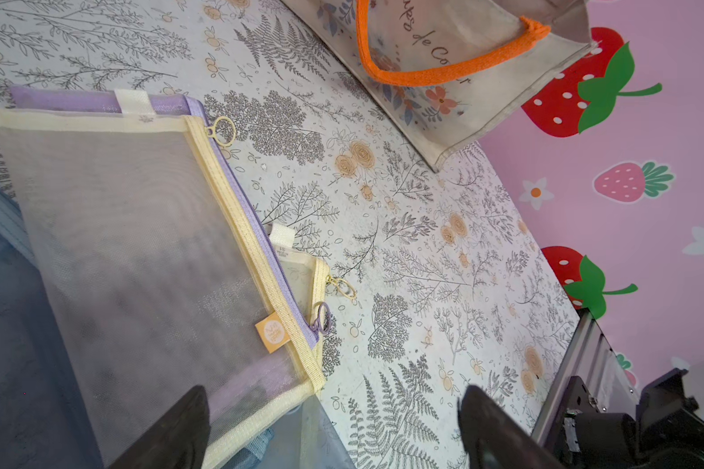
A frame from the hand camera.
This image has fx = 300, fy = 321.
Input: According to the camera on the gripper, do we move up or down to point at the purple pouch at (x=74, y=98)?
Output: Up, in the image.
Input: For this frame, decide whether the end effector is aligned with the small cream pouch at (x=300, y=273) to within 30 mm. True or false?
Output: False.
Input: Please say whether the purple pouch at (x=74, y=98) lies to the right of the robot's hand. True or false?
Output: False.
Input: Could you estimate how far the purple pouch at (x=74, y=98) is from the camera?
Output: About 211 mm from the camera.
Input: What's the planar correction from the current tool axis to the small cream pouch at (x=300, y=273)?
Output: The gripper should go 34 mm to the left and 60 mm down.
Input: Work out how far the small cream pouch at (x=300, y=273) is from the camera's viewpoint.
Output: That's 255 mm.
